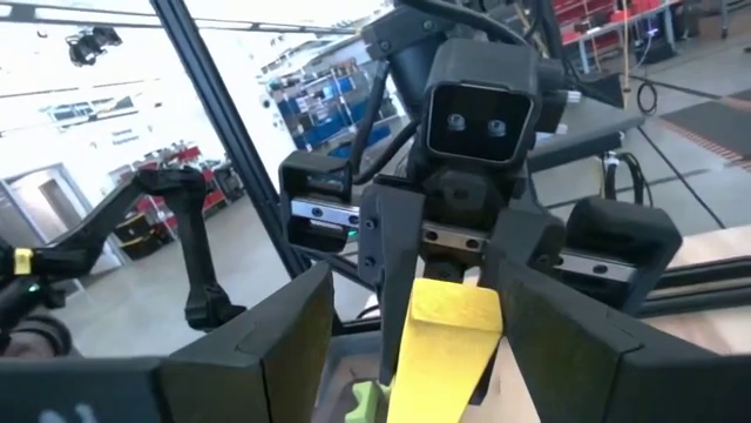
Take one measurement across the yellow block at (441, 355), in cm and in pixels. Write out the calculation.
Physical span ≈ 2.4 cm
Opposite edges: (401, 348), (486, 364)
Span in pixels = sqrt((486 - 401)^2 + (364 - 348)^2) = 86 px
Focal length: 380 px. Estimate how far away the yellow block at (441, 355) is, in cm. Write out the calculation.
Distance from the camera = focal length * physical span / span in pixels = 380 * 2.4 / 86 = 10.6 cm
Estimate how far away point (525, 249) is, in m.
0.154
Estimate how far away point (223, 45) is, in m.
4.304
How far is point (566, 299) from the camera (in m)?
0.079
